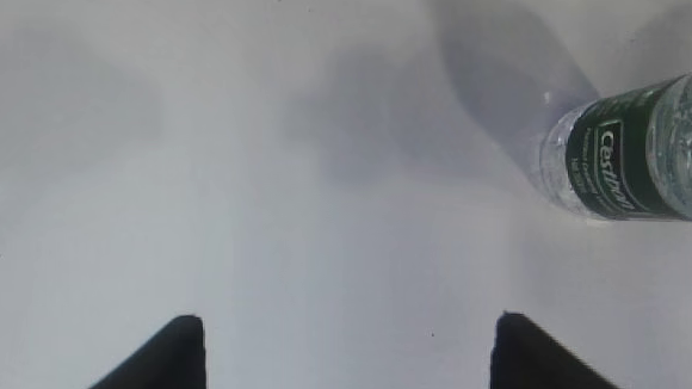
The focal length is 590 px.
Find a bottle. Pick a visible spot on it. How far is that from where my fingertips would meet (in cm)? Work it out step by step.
Where the fingertips would meet: pixel (349, 357), depth ≈ 12.0 cm
Bottle: pixel (634, 155), depth ≈ 23.3 cm
Ahead = object depth - fingertip depth = 23.3 - 12.0 = 11.3 cm
Right of the fingertips ≈ 11.4 cm
Down from the fingertips ≈ -5.0 cm
Straight-line distance = √(ahead² + right² + down²) = √(11.3² + 11.4² + (-5.0)²) = 16.8 cm
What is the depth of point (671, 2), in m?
0.321
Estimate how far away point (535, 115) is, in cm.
30.4
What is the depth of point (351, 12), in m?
0.286
